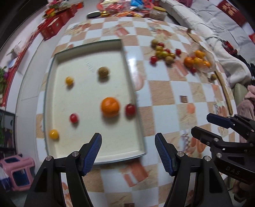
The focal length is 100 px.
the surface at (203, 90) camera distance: 24.9 cm
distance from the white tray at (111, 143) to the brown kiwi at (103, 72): 15.6 cm
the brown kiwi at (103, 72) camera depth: 20.5 cm
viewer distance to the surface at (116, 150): 19.2 cm
